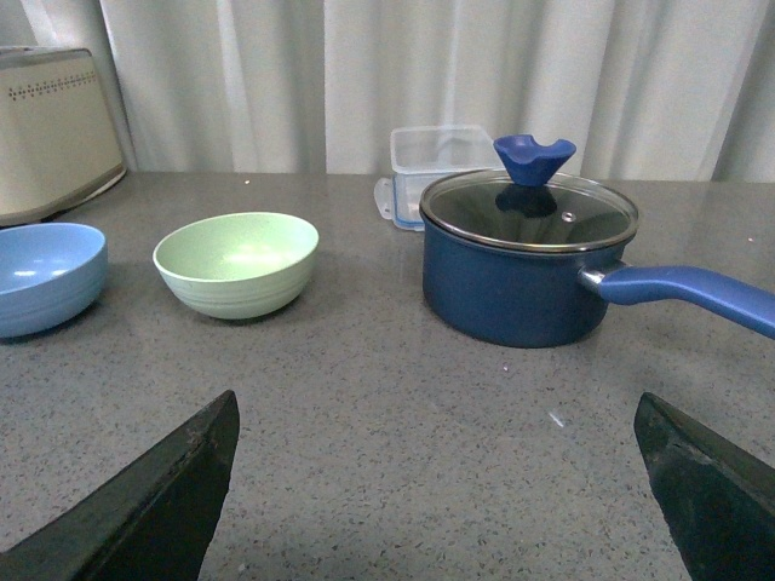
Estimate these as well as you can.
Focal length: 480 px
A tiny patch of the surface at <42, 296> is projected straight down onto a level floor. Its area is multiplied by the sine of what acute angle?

16 degrees

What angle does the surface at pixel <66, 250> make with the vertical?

29 degrees

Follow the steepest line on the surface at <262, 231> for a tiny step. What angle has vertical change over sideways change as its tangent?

70 degrees

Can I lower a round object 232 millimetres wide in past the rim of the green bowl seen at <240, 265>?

No

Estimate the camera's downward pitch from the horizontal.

31 degrees

